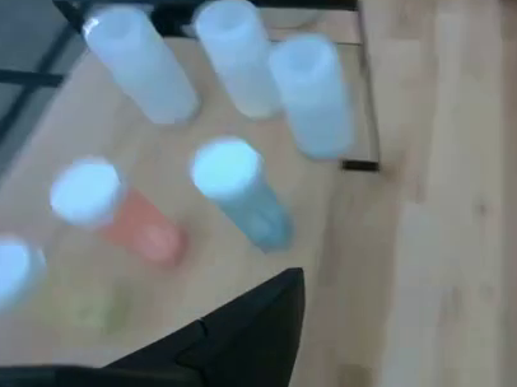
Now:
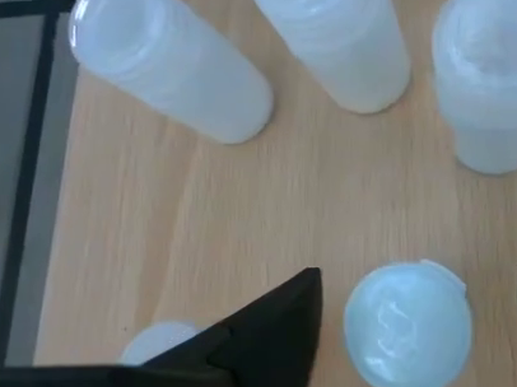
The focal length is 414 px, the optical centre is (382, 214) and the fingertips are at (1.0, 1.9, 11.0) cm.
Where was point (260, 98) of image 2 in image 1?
[189, 101]
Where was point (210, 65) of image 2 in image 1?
[162, 68]
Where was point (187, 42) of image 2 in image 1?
[151, 51]
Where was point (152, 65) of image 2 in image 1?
[129, 59]
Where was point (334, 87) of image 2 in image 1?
[235, 94]
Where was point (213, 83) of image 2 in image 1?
[161, 79]
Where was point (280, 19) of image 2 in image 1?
[210, 42]
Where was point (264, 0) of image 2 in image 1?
[203, 31]
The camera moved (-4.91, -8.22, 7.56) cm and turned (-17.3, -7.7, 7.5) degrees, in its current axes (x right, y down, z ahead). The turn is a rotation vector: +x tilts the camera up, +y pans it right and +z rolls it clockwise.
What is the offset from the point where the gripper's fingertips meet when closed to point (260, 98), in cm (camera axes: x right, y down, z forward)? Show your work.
Match in image 1: (189, 101)
Lens distortion: small
Corrected for the turn = (189, 101) rotated by (17.3, 7.7, -7.5) degrees = (211, -12)
Parallax in y = -12 - 98 = -110 px
Pixels from centre = -12 - 214 = -226 px
Depth = (focal length × move down - pixels from centre × move ahead) / parallax = (414 × (-8.22) - (-226) × 7.56) / (-110) = (-3403.08 - (-1708.56)) / (-110) = -1694.52 / (-110) = 15.4 cm
Right of the camera = (x - centre x) × depth / focal length = (260 - 382) × 15.4 / 414 = -4.5 cm
Down from the camera = (y - centre y) × depth / focal length = (98 - 214) × 15.4 / 414 = -4.3 cm
Offset = (right, down, depth) - fingertips = (-4.5, -4.3, 15.4) - (1.0, 1.9, 11.0) = (-5.5, -6.2, 4.4) cm
If I closed now, would that point be between the fingertips? no
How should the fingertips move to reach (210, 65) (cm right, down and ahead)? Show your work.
Match in image 1: (162, 68)
Lens distortion: small
Corrected for the turn = (162, 68) rotated by (17.3, 7.7, -7.5) degrees = (175, -46)
Parallax in y = -46 - 65 = -111 px
Pixels from centre = -46 - 214 = -260 px
Depth = (focal length × move down - pixels from centre × move ahead) / parallax = (414 × (-8.22) - (-260) × 7.56) / (-111) = (-3403.08 - (-1965.6)) / (-111) = -1437.48 / (-111) = 13.0 cm
Right of the camera = (x - centre x) × depth / focal length = (210 - 382) × 13.0 / 414 = -5.4 cm
Down from the camera = (y - centre y) × depth / focal length = (65 - 214) × 13.0 / 414 = -4.7 cm
Offset = (right, down, depth) - fingertips = (-5.4, -4.7, 13.0) - (1.0, 1.9, 11.0) = (-6.4, -6.6, 2.0) cm
If I closed now, would that point be between the fingertips? no
